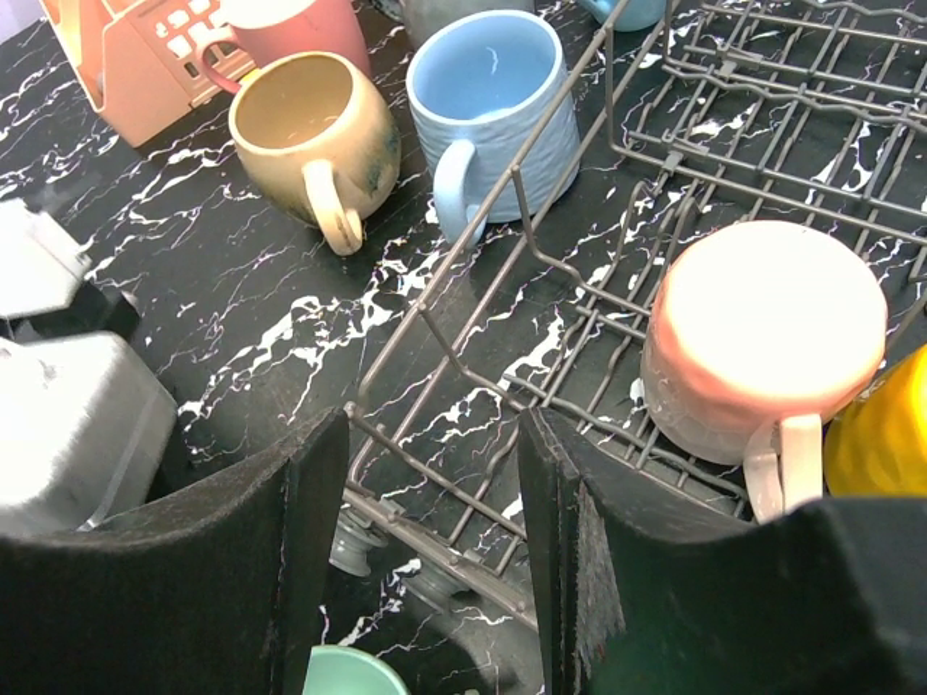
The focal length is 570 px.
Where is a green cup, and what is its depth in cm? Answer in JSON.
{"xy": [339, 669], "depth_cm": 24.4}
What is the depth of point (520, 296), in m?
0.353
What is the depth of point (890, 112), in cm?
34.3
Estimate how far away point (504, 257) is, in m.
0.368
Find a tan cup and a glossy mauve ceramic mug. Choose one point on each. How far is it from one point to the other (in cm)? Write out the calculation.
Tan cup: at (307, 93), depth ≈ 37.5 cm
Glossy mauve ceramic mug: at (764, 340), depth ≈ 20.6 cm
Gap in the image plane ≈ 27.1 cm
Depth gap = 37.5 - 20.6 = 16.9 cm
Straight-line distance = √(gap in the image plane² + depth gap²) = √(27.1² + 16.9²) = 31.9 cm
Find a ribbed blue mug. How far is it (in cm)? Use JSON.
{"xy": [487, 76], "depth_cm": 36.3}
